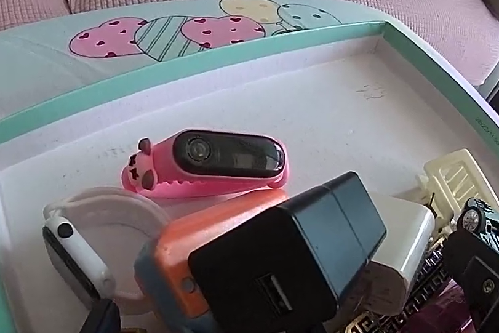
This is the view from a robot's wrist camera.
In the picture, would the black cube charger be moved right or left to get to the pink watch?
Left.

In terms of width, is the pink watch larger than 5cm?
No.

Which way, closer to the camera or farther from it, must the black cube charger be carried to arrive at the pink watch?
Farther.

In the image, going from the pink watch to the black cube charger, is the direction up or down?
Down.

